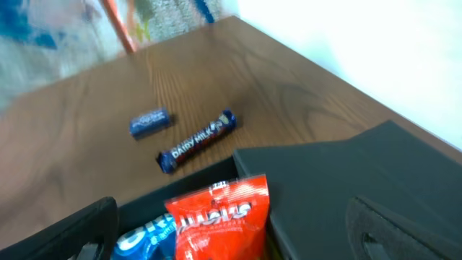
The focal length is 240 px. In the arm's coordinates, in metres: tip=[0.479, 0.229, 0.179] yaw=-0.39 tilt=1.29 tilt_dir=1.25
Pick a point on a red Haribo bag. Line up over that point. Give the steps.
Red Haribo bag: at (220, 214)
Spot straight below the gripper: below the picture
Offset right in the picture ≈ -0.031 m
Offset up in the picture ≈ 0.059 m
Picture right, in the arm's axes = (cos(yaw), sin(yaw)) = (cos(-0.39), sin(-0.39)) = (0.925, -0.380)
Picture up, in the arm's axes = (-sin(yaw), cos(yaw)) = (0.380, 0.925)
Move = offset right × picture right + offset up × picture up = -0.031 × (0.925, -0.380) + 0.059 × (0.380, 0.925) = (-0.006, 0.066) m
Target = tip + move = (0.479, 0.229) + (-0.006, 0.066) = (0.473, 0.295) m
Distance to move = √((-0.006)² + 0.066²) = 0.066 m
Lined up before the move (within 0.02 m)? 0.066 ≥ 0.02, so no
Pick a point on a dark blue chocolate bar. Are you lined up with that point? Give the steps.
Dark blue chocolate bar: at (172, 157)
Spot straight below the gripper: below the picture
Offset right in the picture ≈ -0.125 m
Offset up in the picture ≈ 0.192 m
Picture right, in the arm's axes = (cos(yaw), sin(yaw)) = (cos(-0.39), sin(-0.39)) = (0.925, -0.380)
Picture up, in the arm's axes = (-sin(yaw), cos(yaw)) = (0.380, 0.925)
Move = offset right × picture right + offset up × picture up = -0.125 × (0.925, -0.380) + 0.192 × (0.380, 0.925) = (-0.043, 0.225) m
Target = tip + move = (0.479, 0.229) + (-0.043, 0.225) = (0.436, 0.454) m
Distance to move = √((-0.043)² + 0.225²) = 0.229 m
Lined up (within 0.02 m)? 0.229 ≥ 0.02, so no
